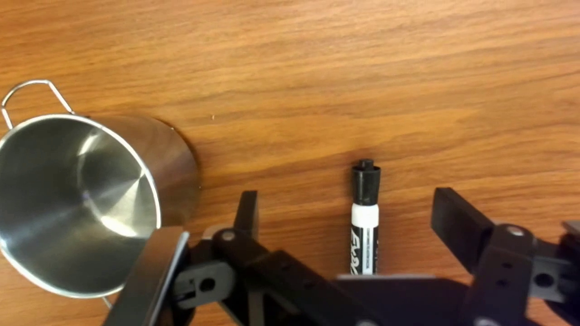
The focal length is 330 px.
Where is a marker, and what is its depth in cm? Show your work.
Position in the image: (365, 171)
Opposite edges: (351, 216), (378, 217)
Span in the image = √((378 − 351)² + (217 − 216)²) = 27 px
Actual span ≈ 1.7 cm
Depth = focal length × actual span / span in the image = 330 × 1.7 / 27 = 20.8 cm
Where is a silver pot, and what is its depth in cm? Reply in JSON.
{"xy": [99, 174], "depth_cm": 23.9}
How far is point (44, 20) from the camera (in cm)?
22.4
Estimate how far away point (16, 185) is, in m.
0.192
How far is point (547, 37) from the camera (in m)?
0.203
